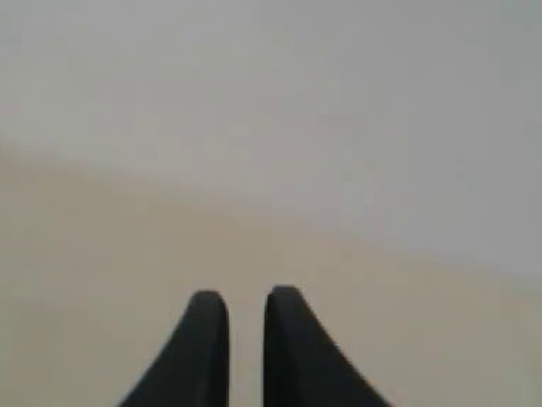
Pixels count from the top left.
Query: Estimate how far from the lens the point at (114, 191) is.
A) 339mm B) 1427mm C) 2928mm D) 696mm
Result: D
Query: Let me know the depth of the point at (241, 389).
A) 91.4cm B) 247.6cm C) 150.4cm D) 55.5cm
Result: D
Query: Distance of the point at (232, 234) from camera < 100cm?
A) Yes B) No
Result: A
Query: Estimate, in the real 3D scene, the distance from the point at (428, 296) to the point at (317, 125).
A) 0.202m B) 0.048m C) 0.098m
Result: A
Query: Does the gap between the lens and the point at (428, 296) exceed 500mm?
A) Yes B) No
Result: A
